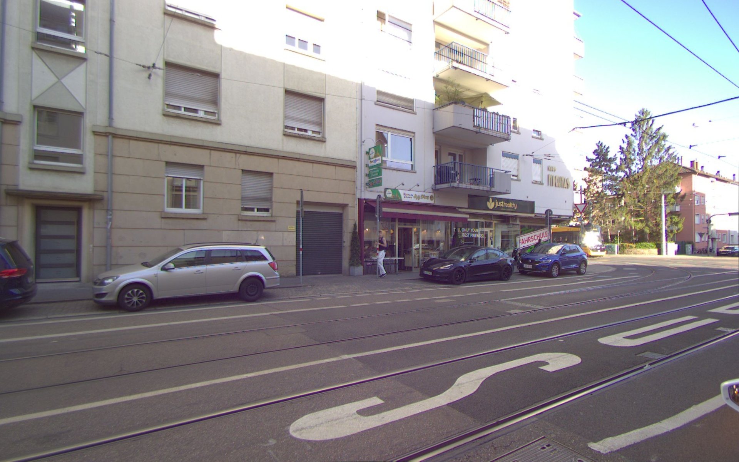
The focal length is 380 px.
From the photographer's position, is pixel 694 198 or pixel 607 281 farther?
pixel 694 198

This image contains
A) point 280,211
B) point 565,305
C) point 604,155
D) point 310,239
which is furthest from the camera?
point 604,155

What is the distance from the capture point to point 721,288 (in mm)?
11646

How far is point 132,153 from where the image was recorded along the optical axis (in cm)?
1206

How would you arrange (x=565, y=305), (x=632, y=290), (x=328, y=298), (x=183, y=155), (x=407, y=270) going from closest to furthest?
(x=565, y=305) < (x=328, y=298) < (x=632, y=290) < (x=183, y=155) < (x=407, y=270)

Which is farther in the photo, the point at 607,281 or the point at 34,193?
the point at 607,281

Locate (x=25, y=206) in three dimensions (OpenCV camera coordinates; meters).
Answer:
(-9.78, -0.74, 10.68)

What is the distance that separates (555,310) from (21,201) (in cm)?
1418

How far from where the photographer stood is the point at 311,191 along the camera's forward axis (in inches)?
609

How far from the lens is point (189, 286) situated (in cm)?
943

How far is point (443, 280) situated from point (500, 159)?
1080 cm

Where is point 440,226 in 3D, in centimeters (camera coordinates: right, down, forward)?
(366, -36, 2051)

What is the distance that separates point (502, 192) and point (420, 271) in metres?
9.80

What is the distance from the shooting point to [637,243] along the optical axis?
53.7m

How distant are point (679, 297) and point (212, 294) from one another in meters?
12.6

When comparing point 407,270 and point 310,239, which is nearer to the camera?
point 310,239

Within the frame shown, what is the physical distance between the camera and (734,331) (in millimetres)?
6256

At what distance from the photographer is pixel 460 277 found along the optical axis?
48.5ft

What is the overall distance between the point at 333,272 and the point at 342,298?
19.2 feet

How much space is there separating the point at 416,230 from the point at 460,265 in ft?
15.0

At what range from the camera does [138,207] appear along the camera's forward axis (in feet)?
39.9

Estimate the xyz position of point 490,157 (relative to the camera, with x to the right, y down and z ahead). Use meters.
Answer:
(6.79, -4.19, 21.68)

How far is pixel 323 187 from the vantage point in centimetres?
1577
